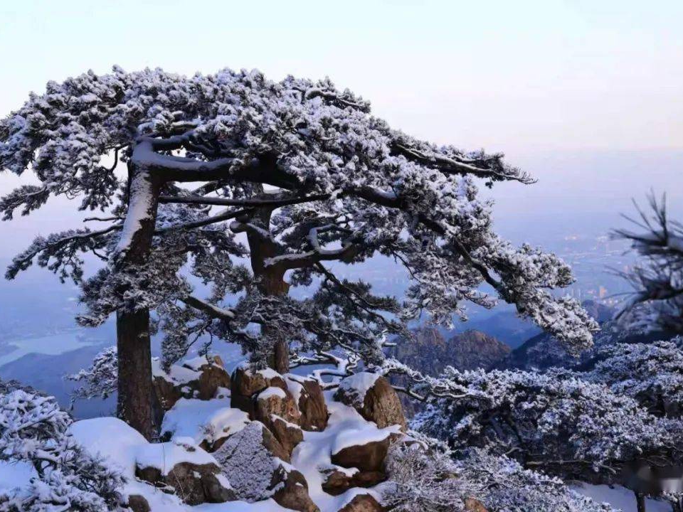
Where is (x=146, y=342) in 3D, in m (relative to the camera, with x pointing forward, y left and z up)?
(9.60, 3.68, -1.64)

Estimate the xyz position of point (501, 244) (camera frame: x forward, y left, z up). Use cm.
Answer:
(911, -292, 21)

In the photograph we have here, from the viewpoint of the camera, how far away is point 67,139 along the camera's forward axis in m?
8.22

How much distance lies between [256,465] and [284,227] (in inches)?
294

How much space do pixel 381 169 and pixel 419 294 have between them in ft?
20.3

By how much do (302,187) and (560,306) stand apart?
5.42m

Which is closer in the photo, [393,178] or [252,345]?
[393,178]

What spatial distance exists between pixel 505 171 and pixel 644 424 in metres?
10.4

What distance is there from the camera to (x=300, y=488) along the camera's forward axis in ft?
28.1

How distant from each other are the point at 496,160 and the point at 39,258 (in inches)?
405

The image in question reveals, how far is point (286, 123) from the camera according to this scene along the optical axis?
847 cm

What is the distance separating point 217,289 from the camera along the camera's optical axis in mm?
12549

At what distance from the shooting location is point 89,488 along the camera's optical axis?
15.2ft

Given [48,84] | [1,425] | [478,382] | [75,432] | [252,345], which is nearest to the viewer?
[1,425]

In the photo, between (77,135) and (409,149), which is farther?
(409,149)

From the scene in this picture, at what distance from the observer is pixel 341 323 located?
46.5ft

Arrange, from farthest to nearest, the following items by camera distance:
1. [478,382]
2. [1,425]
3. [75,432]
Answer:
[478,382] > [75,432] > [1,425]

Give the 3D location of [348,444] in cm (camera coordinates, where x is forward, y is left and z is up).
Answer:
(1005, -14, -378)

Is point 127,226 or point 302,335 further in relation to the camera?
point 302,335

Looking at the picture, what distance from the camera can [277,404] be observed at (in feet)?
34.6

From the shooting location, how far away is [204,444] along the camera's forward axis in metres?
9.57

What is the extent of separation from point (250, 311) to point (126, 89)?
4.87m

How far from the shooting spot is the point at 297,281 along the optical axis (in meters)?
15.6
